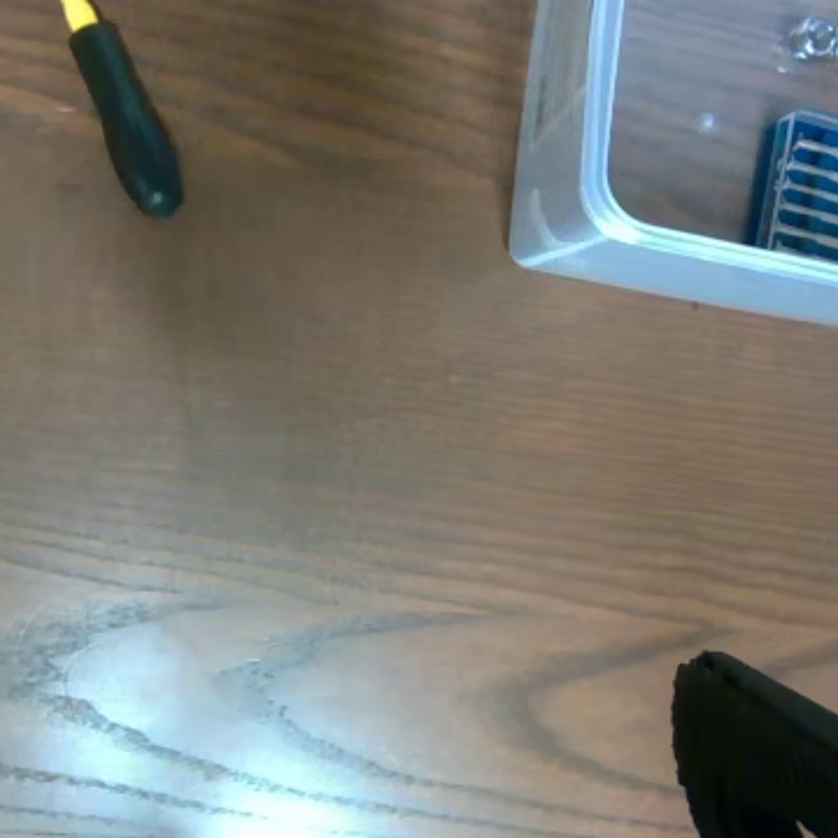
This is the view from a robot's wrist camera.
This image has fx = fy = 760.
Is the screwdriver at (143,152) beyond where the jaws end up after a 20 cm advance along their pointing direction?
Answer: Yes
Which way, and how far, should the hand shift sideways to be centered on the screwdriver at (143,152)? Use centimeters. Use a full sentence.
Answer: I need to move sideways to line up with the screwdriver at (143,152), and the move is 6.5 cm left.
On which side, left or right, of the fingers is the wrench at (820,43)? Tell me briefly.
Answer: Measured against the claw, the wrench at (820,43) lies right.
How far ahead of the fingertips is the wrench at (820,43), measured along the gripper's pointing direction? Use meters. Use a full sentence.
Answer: The gripper's remaining advance to be level with the wrench at (820,43) is 0.314 m.
